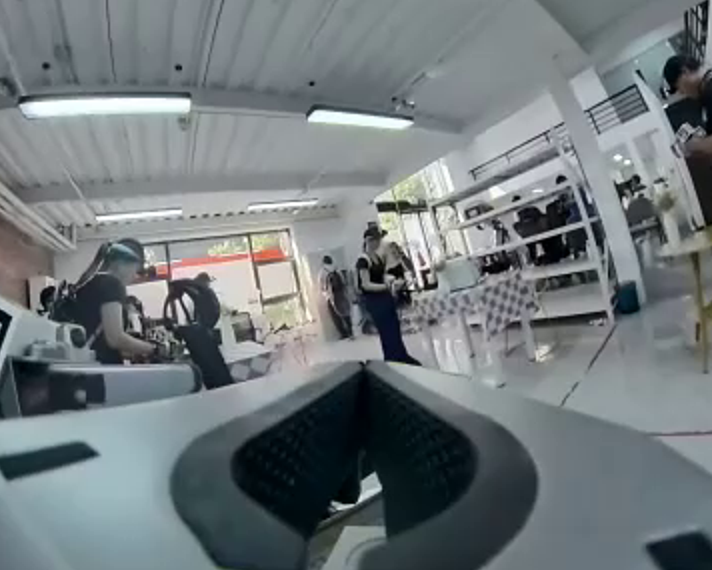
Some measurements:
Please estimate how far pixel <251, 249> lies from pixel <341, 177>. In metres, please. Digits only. 1.83
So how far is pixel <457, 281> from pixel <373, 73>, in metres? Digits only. 2.04
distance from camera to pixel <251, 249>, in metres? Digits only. 4.67
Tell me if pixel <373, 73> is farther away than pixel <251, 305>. No.
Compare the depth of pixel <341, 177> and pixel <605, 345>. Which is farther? pixel <341, 177>
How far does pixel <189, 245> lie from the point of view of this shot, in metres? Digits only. 4.50
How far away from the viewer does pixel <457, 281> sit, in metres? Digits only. 2.43
